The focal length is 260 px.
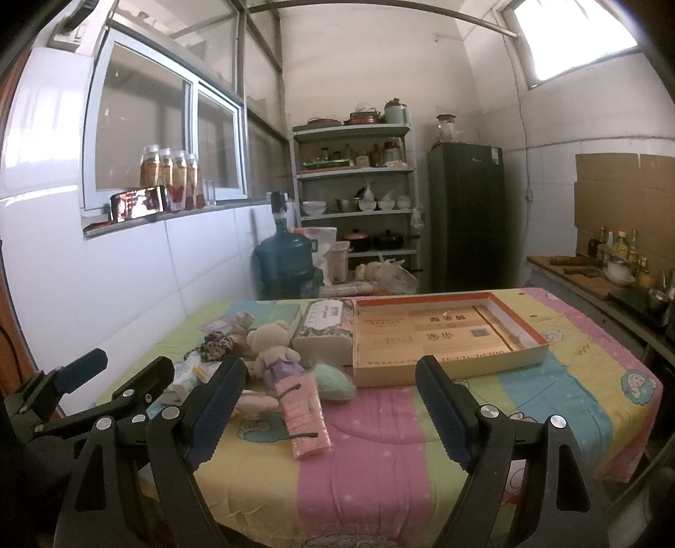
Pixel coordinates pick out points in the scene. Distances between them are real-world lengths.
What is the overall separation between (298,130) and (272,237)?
126.1 cm

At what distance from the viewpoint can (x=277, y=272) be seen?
1178 mm

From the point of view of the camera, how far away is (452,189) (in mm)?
1751

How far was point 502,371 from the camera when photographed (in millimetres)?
297

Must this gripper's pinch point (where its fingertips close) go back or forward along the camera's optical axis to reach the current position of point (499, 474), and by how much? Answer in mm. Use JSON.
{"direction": "back", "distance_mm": 84}

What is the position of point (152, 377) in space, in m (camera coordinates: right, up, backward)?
(-0.104, -0.052, -0.118)

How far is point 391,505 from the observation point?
163 mm

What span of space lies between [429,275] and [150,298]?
7.561 feet

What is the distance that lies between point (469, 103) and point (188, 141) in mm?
2657

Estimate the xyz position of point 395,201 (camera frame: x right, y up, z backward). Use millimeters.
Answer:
(527, 720, -2047)

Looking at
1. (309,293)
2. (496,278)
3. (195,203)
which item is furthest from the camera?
(496,278)

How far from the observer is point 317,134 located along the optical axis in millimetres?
1911

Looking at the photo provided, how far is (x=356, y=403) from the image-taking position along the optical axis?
298 mm

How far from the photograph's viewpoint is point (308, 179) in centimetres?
216.9

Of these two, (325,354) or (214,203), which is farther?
(214,203)

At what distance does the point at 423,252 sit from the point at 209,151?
6.454ft

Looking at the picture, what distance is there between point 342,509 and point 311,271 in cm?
111.0

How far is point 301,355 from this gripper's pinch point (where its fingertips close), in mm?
254

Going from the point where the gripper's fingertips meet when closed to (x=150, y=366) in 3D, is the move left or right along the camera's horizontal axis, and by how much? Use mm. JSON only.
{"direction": "left", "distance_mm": 110}

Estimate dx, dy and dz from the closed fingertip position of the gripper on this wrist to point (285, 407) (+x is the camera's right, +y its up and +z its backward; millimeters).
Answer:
(-52, -95, -132)

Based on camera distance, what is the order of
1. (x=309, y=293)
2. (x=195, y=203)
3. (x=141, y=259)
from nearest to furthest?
(x=141, y=259), (x=195, y=203), (x=309, y=293)

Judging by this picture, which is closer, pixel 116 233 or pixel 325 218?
pixel 116 233

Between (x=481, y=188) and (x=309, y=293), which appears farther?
(x=481, y=188)

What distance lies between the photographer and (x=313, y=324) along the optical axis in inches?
15.18

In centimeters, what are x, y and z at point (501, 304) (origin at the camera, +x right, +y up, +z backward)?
(33.8, -3.4, -44.1)

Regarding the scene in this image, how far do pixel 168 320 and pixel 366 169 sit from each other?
72.69 inches

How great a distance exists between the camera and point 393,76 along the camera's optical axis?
6.230 ft
